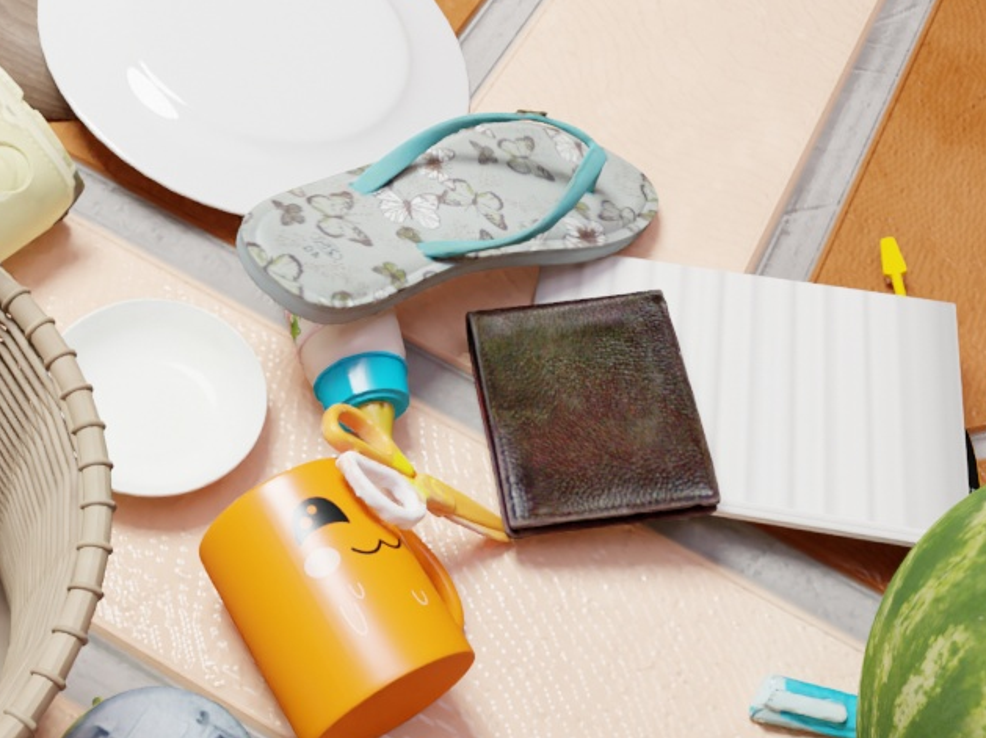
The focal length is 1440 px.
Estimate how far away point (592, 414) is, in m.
0.66
